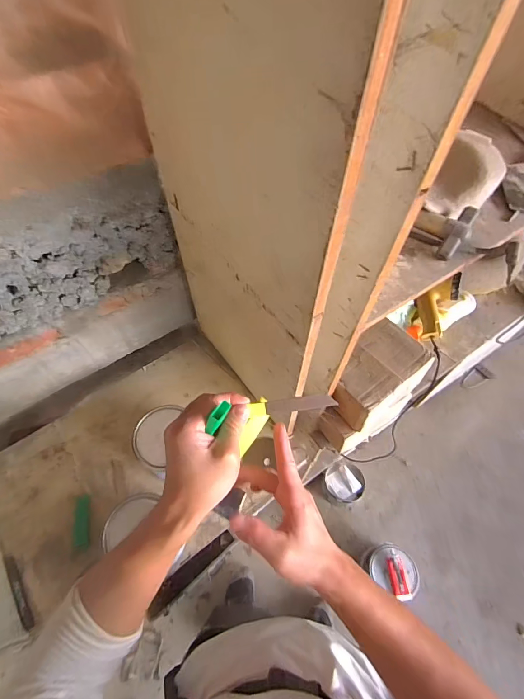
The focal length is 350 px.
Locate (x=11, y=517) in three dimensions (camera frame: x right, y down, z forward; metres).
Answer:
(-0.502, 0.336, 0.704)

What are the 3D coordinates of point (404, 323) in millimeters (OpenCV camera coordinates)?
(356, -65, 876)

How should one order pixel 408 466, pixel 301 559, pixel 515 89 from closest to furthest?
pixel 301 559
pixel 515 89
pixel 408 466

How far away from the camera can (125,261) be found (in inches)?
27.57

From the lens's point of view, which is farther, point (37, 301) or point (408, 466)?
point (408, 466)

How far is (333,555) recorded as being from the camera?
34.4cm

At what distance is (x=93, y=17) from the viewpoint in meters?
0.43

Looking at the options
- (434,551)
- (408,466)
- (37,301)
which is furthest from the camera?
(408,466)

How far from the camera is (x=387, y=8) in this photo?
0.16 m

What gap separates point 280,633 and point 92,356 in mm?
637

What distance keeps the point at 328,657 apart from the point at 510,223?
660 millimetres

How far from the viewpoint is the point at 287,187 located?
0.988 feet

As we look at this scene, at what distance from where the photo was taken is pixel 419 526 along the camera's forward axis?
4.264ft

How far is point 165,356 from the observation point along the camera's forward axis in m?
0.89

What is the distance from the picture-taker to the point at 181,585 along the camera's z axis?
3.537 feet

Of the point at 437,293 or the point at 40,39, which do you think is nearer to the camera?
the point at 40,39

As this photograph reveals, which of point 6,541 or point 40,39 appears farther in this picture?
point 6,541

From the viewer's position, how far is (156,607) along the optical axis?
102.5 cm

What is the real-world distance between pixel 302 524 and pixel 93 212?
56.1 cm

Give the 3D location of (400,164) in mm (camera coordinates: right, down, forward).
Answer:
(110, -147, 279)

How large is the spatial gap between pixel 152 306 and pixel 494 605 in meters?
1.43

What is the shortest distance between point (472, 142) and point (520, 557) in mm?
1387

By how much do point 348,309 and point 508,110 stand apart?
72.8cm
